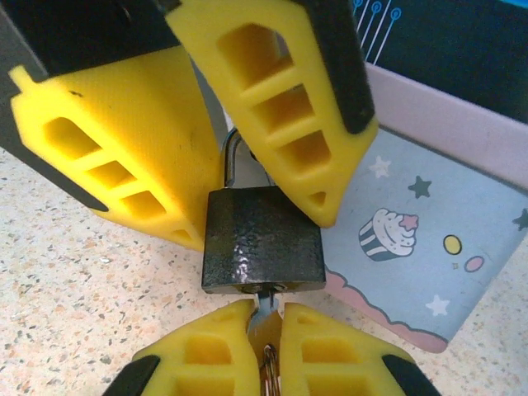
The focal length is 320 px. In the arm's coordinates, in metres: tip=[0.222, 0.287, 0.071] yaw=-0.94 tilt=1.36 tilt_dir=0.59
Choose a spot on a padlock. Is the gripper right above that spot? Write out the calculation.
Padlock: pixel (262, 243)
Where the gripper would land: (270, 321)
Gap right in the image ≈ -0.007 m
Gap up in the image ≈ 0.008 m
Image right, in the arm's axes = (cos(yaw), sin(yaw)) = (cos(-0.94), sin(-0.94)) = (0.590, -0.808)
Image up, in the arm's axes = (-sin(yaw), cos(yaw)) = (0.808, 0.590)
Move = gap right × image right + gap up × image up = -0.007 × (0.590, -0.808) + 0.008 × (0.808, 0.590) = (0.002, 0.010) m
Target = tip + move = (0.222, 0.287) + (0.002, 0.010) = (0.224, 0.297) m
Length of the move = √(0.002² + 0.010²) = 0.010 m
Lined up (within 0.02 m)? 0.010 < 0.02, so yes
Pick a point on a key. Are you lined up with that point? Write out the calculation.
Key: pixel (264, 304)
Where the gripper would land: (270, 321)
Gap right in the image ≈ -0.003 m
Gap up in the image ≈ 0.000 m
Image right, in the arm's axes = (cos(yaw), sin(yaw)) = (cos(-0.94), sin(-0.94)) = (0.590, -0.808)
Image up, in the arm's axes = (-sin(yaw), cos(yaw)) = (0.808, 0.590)
Move = gap right × image right + gap up × image up = -0.003 × (0.590, -0.808) + 0.000 × (0.808, 0.590) = (-0.002, 0.002) m
Target = tip + move = (0.222, 0.287) + (-0.002, 0.002) = (0.220, 0.289) m
Length of the move = √((-0.002)² + 0.002²) = 0.003 m
Lined up (within 0.02 m)? 0.003 < 0.02, so yes
